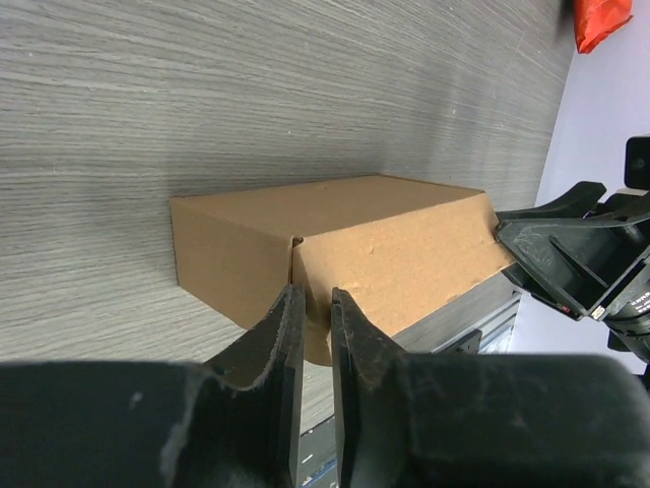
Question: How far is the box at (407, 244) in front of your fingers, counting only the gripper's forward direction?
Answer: Looks like 4.1 centimeters.

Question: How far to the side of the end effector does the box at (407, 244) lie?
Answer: Probably 4.3 centimeters to the right.

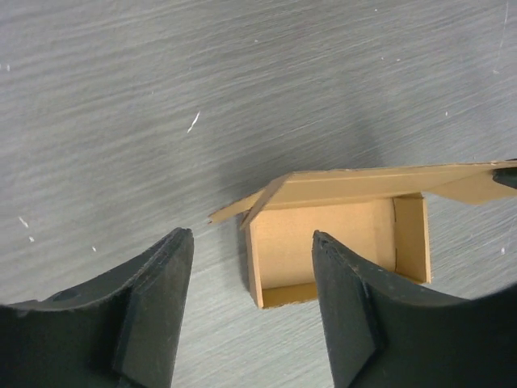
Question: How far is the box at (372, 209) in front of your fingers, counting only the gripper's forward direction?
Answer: Looks like 14.1 centimeters.

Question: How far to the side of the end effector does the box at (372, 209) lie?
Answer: Probably 13.7 centimeters to the right.

